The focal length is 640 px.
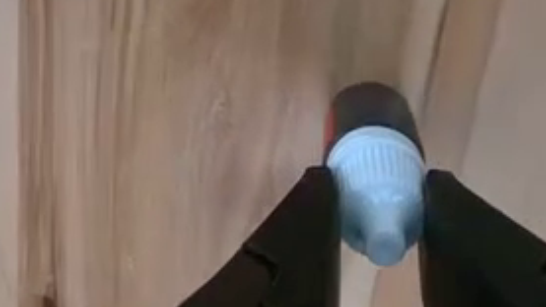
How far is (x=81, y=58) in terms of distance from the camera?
14.0cm

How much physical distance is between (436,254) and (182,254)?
8.7 cm

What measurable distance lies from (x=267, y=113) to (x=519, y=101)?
0.057m

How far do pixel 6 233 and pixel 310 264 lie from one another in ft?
0.366

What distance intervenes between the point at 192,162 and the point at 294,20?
41mm

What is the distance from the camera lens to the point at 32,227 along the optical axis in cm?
16.0

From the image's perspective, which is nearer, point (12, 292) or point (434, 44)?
point (434, 44)

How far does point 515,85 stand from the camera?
13.8 centimetres

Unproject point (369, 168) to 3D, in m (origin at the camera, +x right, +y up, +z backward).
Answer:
(0.016, -0.002, -0.104)

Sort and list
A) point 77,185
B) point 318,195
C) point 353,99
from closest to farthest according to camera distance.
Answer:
point 318,195
point 353,99
point 77,185

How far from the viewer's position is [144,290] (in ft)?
0.547

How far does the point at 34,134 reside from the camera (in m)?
0.149

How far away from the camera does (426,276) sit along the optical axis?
0.308 feet

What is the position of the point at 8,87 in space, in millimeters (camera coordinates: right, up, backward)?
(-57, 15, -144)

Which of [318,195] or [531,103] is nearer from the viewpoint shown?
[318,195]

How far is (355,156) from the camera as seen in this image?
10.7cm

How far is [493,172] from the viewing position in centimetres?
14.7

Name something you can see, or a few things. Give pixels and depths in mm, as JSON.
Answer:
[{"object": "small dropper bottle", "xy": [377, 164], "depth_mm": 104}]
